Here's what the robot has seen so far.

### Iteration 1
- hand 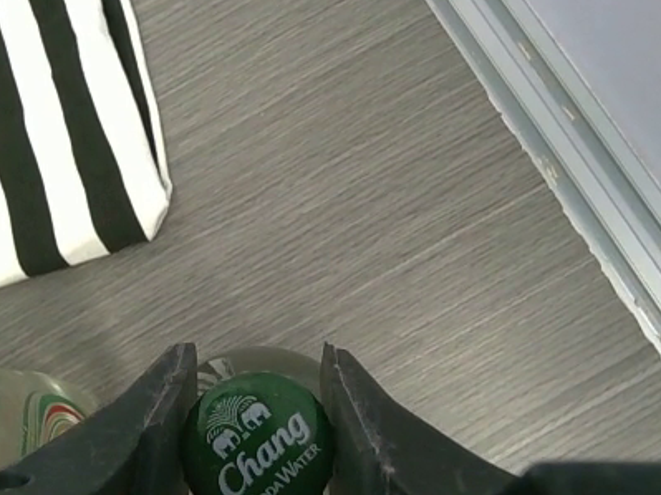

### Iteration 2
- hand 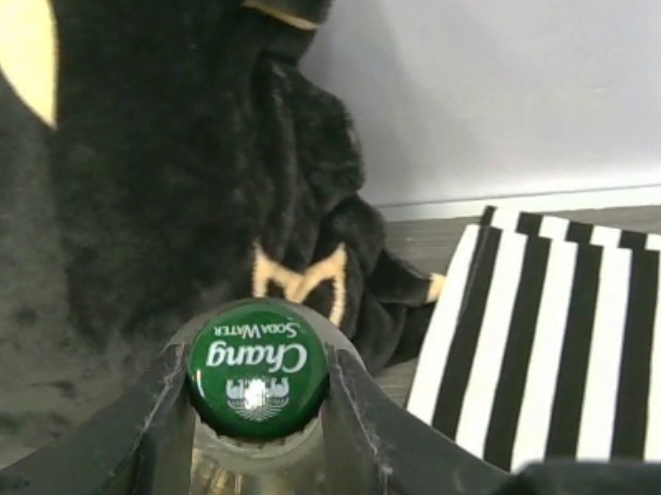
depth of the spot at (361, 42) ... 18.4 inches

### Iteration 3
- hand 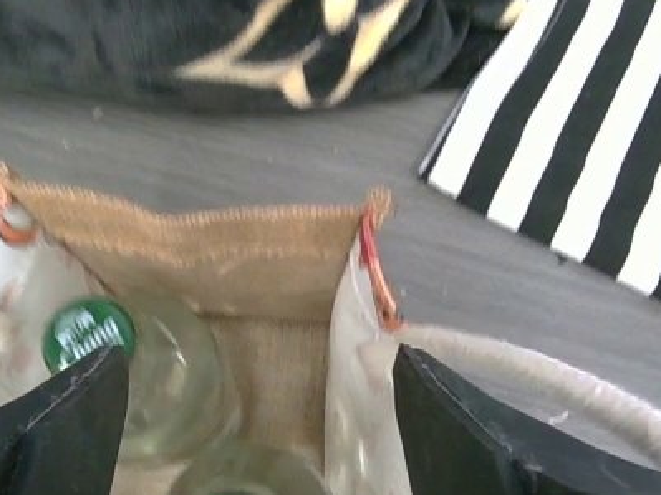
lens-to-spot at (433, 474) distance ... 4.6 inches

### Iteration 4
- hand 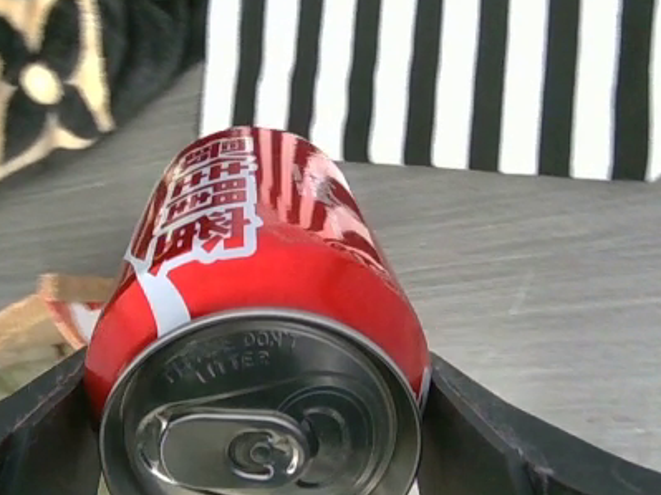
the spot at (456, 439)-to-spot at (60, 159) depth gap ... 13.1 inches
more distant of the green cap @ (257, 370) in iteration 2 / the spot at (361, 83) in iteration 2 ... the spot at (361, 83) in iteration 2
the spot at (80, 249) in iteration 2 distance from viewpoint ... 13.3 inches
